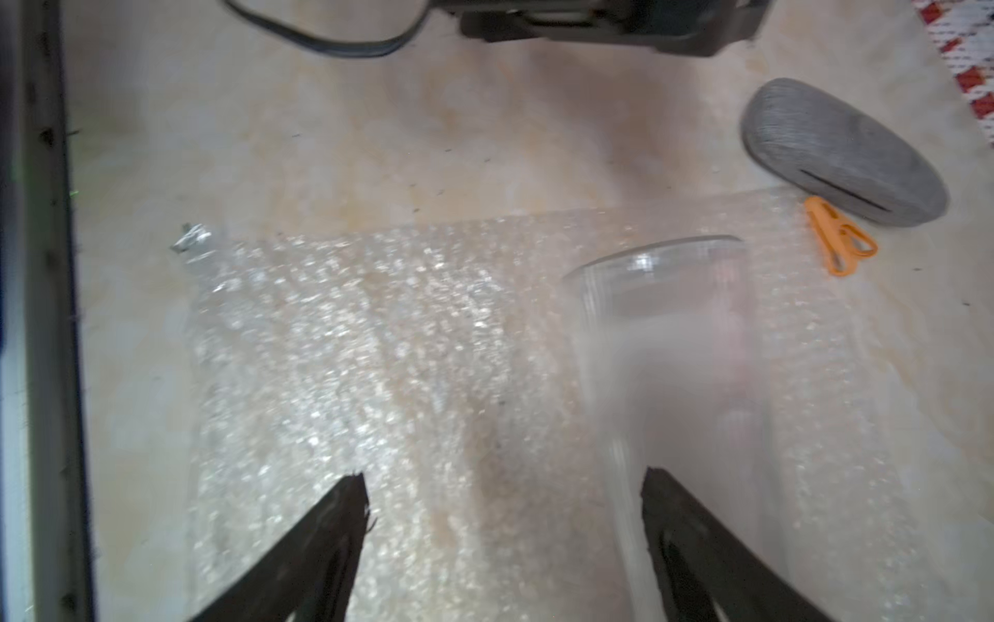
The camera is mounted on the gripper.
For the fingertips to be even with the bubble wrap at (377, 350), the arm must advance 10 centimeters.
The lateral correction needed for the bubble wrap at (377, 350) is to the left.
